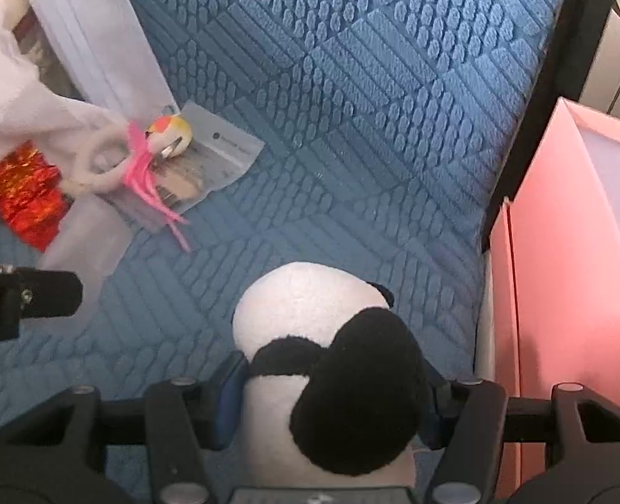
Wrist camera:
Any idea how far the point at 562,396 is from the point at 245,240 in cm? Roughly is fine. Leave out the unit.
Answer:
23
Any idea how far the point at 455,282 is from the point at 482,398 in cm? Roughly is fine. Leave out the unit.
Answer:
21
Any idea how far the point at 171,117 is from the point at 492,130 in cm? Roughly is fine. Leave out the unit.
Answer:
22
